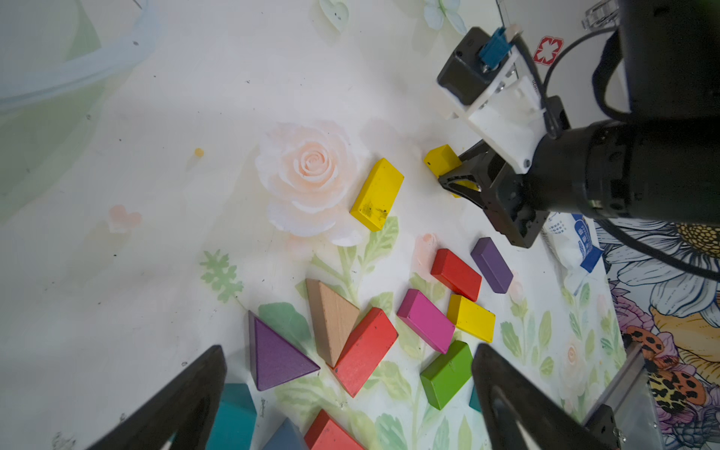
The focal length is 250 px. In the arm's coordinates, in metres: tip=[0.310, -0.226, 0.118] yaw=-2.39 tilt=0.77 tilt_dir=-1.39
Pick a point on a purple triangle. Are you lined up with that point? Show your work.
Purple triangle: at (276, 358)
Where the gripper would land if lowered straight down: (283, 310)
Error right in the image ≈ -0.011 m
Error up in the image ≈ -0.022 m
Image right, in the arm's axes = (cos(yaw), sin(yaw)) = (cos(-2.39), sin(-2.39)) = (-0.731, -0.683)
Image up, in the arm's axes = (-sin(yaw), cos(yaw)) = (0.683, -0.731)
Move = error right × image right + error up × image up = -0.011 × (-0.731, -0.683) + (-0.022) × (0.683, -0.731) = (-0.007, 0.024) m
Goal = tip + move = (0.310, -0.226) + (-0.007, 0.024) = (0.303, -0.202) m
Distance to move = √((-0.007)² + 0.024²) = 0.025 m
Lined up (within 0.02 m)? 0.025 ≥ 0.02, so no
